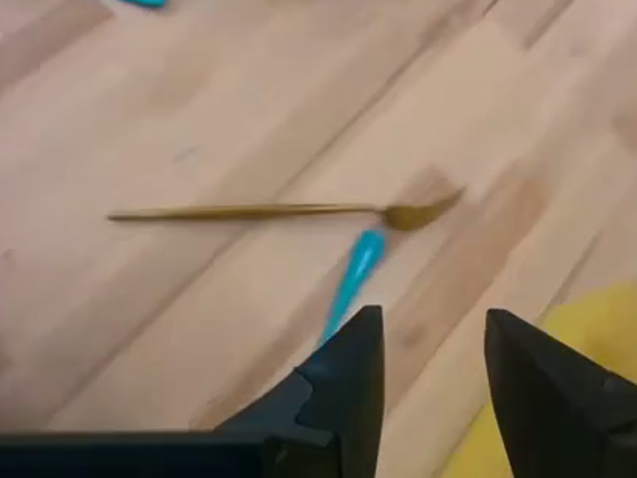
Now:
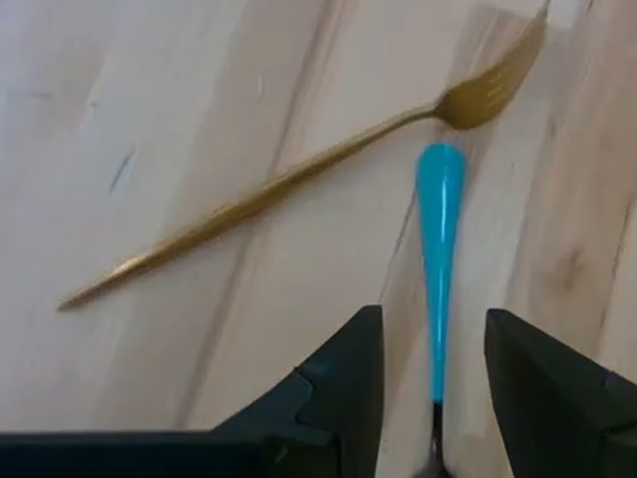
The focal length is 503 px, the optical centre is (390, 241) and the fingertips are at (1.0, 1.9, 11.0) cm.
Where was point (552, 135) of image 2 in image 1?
[439, 255]
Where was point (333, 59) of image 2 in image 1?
[339, 154]
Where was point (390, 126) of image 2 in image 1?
[352, 207]
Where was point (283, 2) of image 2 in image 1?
[327, 107]
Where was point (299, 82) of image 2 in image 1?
[314, 157]
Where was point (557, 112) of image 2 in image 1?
[447, 243]
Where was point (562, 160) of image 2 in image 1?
[438, 271]
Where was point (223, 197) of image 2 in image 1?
[239, 200]
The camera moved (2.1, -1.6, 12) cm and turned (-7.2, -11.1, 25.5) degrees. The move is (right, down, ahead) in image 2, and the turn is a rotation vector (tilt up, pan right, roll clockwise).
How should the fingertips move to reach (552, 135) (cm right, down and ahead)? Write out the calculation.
Match in image 1: (439, 255)
Lens distortion: small
Without the rotation = (439, 255) rotated by (7.2, 11.1, -25.5) degrees = (525, 147)
Shift in x = 525 - 552 = -27 px
Pixels from centre = 525 - 390 = 135 px
Depth = (focal length * move right - pixels from centre * move ahead) / shift = (503 * 2.1 - 135 * 12) / (-27) = (1056.3 - 1620) / (-27) = -563.7 / (-27) = 20.9 cm
Right of the camera = (x - centre x) * depth / focal length = (552 - 390) * 20.9 / 503 = 6.7 cm
Down from the camera = (y - centre y) * depth / focal length = (135 - 241) * 20.9 / 503 = -4.4 cm
From the fingertips = (right, down, depth) - fingertips = (6.7, -4.4, 20.9) - (1.0, 1.9, 11.0) = (5.7, -6.3, 9.9) cm
Would closing now pinch that exact spot? no
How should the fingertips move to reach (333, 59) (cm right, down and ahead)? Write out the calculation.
Match in image 1: (339, 154)
Lens distortion: small
Without the rotation = (339, 154) rotated by (7.2, 11.1, -25.5) degrees = (386, 100)
Shift in x = 386 - 333 = 53 px
Pixels from centre = 386 - 390 = -4 px
Depth = (focal length * move right - pixels from centre * move ahead) / shift = (503 * 2.1 - (-4) * 12) / 53 = (1056.3 - (-48)) / 53 = 1104.3 / 53 = 20.8 cm
Right of the camera = (x - centre x) * depth / focal length = (333 - 390) * 20.8 / 503 = -2.4 cm
Down from the camera = (y - centre y) * depth / focal length = (59 - 241) * 20.8 / 503 = -7.5 cm
From the fingertips = (right, down, depth) - fingertips = (-2.4, -7.5, 20.8) - (1.0, 1.9, 11.0) = (-3.4, -9.4, 9.8) cm
Would closing now pinch that exact spot? no
